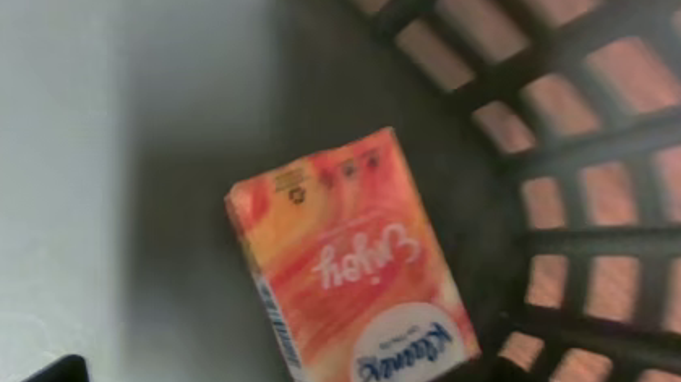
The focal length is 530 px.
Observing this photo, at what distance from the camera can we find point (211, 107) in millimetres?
166

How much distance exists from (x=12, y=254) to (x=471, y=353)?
139 mm

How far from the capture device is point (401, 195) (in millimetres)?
158

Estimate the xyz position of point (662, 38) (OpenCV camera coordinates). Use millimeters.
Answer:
(67, -32, 119)

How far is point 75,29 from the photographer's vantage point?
156 millimetres

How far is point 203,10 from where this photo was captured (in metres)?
0.168

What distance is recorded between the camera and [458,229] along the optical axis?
184mm

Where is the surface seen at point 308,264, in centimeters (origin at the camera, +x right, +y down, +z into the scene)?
(-0.9, 2.1, 14.8)

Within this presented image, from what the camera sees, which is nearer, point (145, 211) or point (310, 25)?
point (145, 211)

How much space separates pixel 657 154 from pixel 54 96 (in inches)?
6.51

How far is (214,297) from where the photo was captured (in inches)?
6.33

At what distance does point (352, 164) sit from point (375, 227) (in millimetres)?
19

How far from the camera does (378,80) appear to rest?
181 millimetres

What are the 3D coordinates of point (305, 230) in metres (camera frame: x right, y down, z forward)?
(-0.010, 0.011, 0.148)

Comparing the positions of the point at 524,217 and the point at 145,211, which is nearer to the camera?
the point at 145,211

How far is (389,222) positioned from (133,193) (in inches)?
3.08

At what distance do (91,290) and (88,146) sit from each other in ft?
0.144

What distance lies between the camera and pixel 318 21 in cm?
17.7

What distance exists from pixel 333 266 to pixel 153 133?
0.070m

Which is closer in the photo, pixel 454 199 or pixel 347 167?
pixel 347 167

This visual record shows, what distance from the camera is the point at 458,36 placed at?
0.156 metres
